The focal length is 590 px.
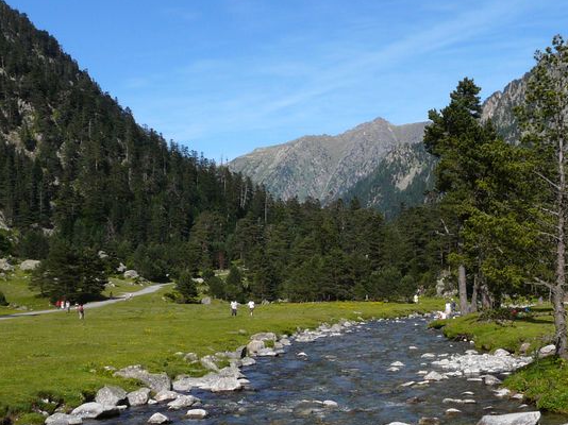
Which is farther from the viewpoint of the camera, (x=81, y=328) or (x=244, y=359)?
(x=81, y=328)

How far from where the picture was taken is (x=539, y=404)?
83.3 feet

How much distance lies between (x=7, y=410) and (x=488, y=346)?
110 ft

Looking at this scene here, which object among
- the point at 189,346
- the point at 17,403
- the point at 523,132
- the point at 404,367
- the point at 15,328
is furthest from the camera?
the point at 15,328

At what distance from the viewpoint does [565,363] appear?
92.2 feet

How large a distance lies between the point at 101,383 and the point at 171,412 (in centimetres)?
565

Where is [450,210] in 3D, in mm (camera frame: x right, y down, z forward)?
(18737, -190, 63718)

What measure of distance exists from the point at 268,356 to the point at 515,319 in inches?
1001

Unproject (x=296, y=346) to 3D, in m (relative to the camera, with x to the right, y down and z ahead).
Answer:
(1.30, 12.69, 54.80)

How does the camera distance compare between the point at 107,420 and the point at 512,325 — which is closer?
the point at 107,420

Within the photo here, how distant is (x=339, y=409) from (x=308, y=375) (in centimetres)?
1046

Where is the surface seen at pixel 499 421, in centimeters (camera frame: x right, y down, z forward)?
(887, 863, 2263)

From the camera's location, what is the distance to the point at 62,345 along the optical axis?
145 ft

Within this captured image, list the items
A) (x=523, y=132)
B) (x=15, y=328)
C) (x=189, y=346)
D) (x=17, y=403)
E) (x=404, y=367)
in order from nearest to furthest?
(x=17, y=403) → (x=523, y=132) → (x=404, y=367) → (x=189, y=346) → (x=15, y=328)

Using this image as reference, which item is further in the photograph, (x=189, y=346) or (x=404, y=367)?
(x=189, y=346)

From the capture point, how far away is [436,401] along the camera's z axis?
28.4m

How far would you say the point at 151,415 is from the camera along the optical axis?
2801 cm

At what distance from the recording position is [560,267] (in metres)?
29.0

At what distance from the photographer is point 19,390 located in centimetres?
2893

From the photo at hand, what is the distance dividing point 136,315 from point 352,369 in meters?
46.8

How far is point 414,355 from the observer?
45.1m

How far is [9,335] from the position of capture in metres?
51.1

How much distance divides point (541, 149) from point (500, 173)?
20.1 meters
